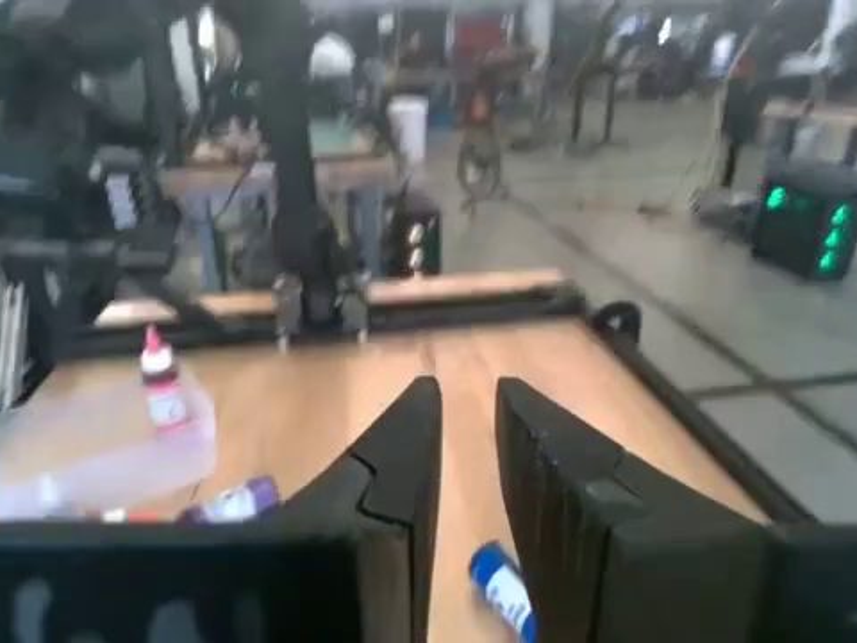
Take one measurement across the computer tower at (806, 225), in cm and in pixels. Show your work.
Physical size ≈ 52.7 cm
Edges: (791, 272), (824, 172)
Size in pixels = sqrt((824 - 791)^2 + (272 - 172)^2) = 105 px
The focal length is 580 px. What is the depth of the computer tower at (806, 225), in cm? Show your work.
Depth = focal length * physical size / size in pixels = 580 * 52.7 / 105 = 291.1 cm
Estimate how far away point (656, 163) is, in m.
4.40
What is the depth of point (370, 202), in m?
2.14
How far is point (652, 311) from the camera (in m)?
2.81
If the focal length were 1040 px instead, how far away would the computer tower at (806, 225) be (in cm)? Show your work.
Depth = focal length * physical size / size in pixels = 1040 * 52.7 / 105 = 522.0 cm
